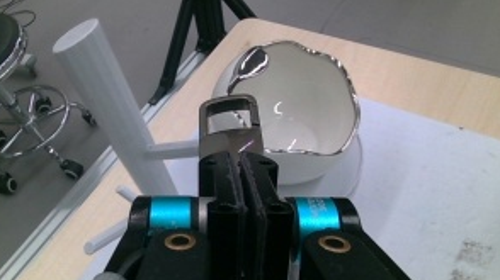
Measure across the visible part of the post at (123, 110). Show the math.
Physical size ≈ 6.8 cm
Opposite edges: (62, 35), (163, 159)
Size in the image = √((163 − 62)² + (159 − 35)²) = 160 px
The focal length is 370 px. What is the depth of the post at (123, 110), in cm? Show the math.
Depth = focal length × physical size ÷ size in the image = 370 × 6.8 ÷ 160 = 15.7 cm
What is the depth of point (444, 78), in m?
0.44
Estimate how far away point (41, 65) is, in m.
1.64
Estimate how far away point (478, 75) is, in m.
0.44
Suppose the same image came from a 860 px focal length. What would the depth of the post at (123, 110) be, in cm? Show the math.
Depth = focal length × physical size ÷ size in the image = 860 × 6.8 ÷ 160 = 36.5 cm
